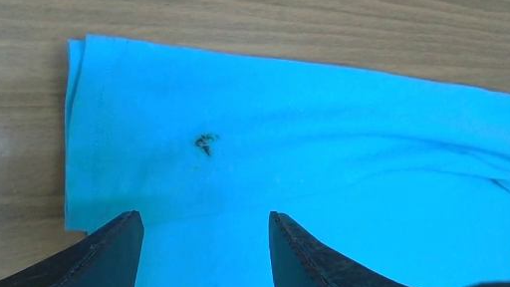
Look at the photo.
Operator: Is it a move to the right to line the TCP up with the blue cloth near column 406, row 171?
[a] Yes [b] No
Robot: [a]
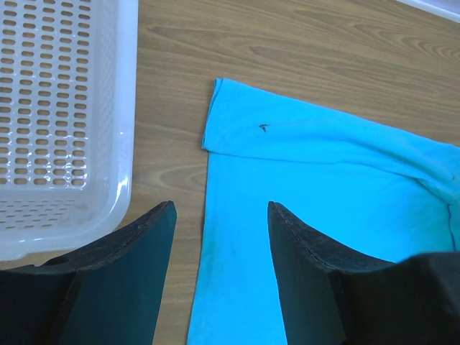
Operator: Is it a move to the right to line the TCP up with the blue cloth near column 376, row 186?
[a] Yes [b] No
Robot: [a]
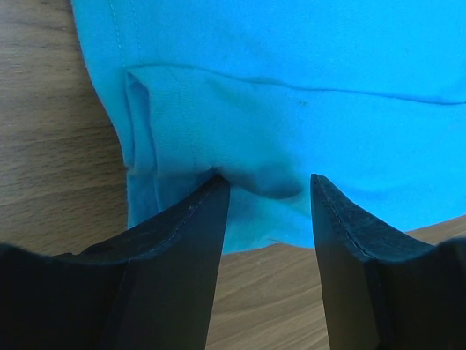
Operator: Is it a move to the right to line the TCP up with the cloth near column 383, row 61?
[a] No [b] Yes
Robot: [b]
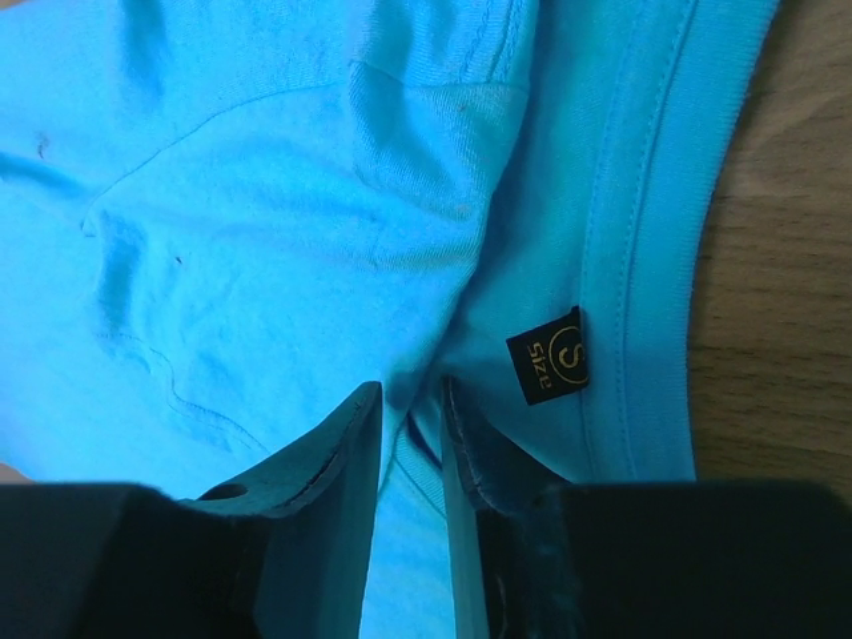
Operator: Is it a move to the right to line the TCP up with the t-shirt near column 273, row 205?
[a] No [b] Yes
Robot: [a]
